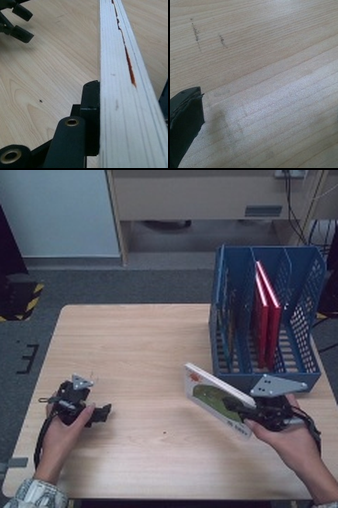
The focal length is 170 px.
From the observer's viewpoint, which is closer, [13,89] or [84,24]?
[13,89]

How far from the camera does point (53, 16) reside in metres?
0.455

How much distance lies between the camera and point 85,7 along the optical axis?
474 millimetres

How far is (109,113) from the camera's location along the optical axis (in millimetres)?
68

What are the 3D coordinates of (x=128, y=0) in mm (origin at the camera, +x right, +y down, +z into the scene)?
(129, -240, 484)

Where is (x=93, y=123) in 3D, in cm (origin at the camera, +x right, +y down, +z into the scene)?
(0.5, 2.0, 8.5)

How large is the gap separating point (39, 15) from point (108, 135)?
0.468 m

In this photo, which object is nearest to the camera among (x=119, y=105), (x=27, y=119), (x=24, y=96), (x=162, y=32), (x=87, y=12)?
(x=119, y=105)

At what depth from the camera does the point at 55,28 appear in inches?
16.31

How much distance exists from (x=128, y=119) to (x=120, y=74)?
27mm

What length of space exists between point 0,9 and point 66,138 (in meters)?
0.379

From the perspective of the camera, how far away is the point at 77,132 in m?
0.071

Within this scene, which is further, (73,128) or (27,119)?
(27,119)

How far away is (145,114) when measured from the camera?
66mm

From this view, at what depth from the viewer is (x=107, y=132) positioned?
0.062 meters

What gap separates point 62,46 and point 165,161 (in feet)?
1.115

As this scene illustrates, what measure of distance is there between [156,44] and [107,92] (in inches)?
12.55

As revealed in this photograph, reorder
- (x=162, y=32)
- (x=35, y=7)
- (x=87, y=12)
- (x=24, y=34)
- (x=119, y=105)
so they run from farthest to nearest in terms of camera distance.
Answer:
1. (x=35, y=7)
2. (x=87, y=12)
3. (x=162, y=32)
4. (x=24, y=34)
5. (x=119, y=105)

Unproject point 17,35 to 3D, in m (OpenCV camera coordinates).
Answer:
(-0.127, -0.093, 0.337)

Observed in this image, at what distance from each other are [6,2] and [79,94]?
10.08 inches

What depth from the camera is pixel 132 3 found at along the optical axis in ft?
1.537

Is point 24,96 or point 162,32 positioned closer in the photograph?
point 24,96

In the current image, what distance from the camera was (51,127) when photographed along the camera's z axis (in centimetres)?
24.7
